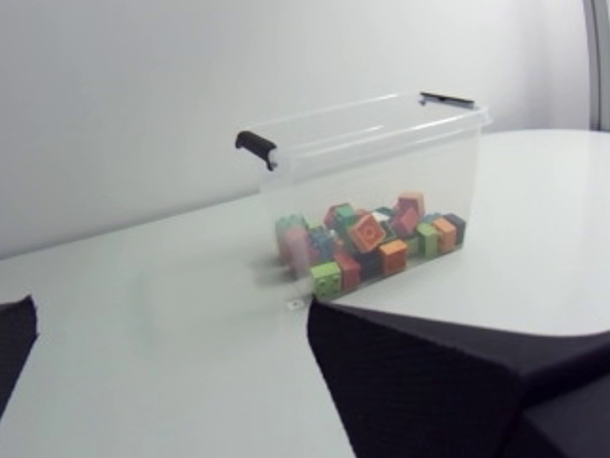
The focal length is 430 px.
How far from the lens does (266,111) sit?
2.616 feet

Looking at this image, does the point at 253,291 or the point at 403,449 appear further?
the point at 253,291

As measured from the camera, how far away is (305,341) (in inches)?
16.75

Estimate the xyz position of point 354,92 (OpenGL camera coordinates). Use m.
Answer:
(0.112, 0.275, -0.859)

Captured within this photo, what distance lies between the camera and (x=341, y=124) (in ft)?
1.900

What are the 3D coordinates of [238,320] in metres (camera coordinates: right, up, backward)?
(-0.070, -0.101, -0.467)

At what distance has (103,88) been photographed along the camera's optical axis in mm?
658

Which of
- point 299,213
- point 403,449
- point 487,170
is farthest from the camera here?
point 487,170

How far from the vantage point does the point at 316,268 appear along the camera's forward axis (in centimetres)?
45.5

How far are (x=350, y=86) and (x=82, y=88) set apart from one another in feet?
1.719

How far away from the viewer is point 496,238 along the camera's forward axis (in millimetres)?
559

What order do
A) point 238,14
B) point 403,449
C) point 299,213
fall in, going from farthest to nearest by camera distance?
1. point 238,14
2. point 299,213
3. point 403,449

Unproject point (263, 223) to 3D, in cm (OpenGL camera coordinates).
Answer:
(-6.7, 0.9, -69.1)

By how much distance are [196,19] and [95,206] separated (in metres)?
0.393

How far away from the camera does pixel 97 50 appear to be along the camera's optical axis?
632 millimetres

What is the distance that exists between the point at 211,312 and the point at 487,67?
0.926 metres

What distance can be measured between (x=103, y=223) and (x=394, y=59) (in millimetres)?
691

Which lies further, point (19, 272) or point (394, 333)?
point (19, 272)

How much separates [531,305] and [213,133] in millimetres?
602

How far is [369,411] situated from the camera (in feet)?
0.272

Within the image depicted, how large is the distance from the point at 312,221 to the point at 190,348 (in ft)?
0.594

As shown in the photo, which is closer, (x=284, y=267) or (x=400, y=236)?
(x=400, y=236)

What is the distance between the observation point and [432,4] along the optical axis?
0.871 metres
